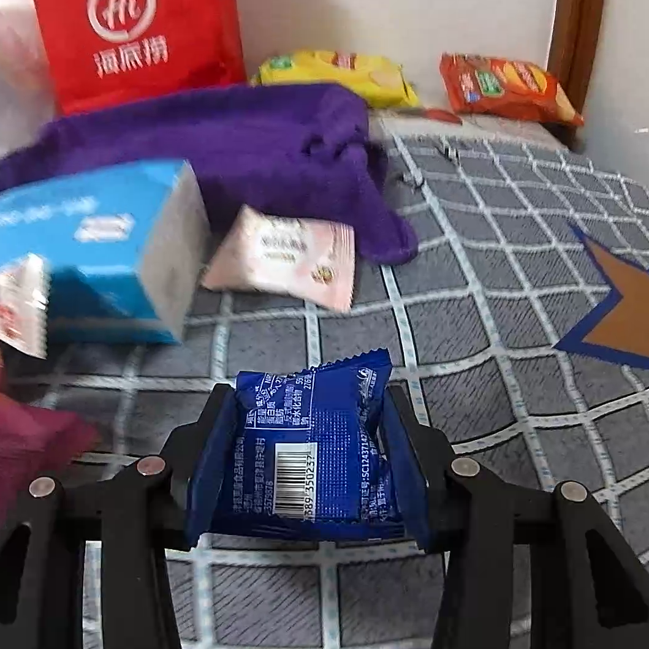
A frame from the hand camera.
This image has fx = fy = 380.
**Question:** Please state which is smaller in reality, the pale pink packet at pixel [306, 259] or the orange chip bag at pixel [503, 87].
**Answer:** pale pink packet

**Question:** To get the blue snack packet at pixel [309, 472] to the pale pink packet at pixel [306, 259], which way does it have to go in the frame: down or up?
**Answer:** up

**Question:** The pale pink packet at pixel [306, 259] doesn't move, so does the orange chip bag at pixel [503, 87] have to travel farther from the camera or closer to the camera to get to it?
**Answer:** closer

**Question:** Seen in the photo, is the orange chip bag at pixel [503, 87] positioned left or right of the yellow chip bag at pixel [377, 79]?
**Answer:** right

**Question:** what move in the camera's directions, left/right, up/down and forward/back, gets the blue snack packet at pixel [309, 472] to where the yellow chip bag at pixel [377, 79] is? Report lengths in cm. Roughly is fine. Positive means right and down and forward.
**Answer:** 8, -29, 27

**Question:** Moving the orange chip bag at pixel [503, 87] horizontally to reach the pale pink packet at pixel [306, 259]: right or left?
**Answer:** left

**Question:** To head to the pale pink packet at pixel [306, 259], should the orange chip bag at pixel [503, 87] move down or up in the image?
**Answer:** down

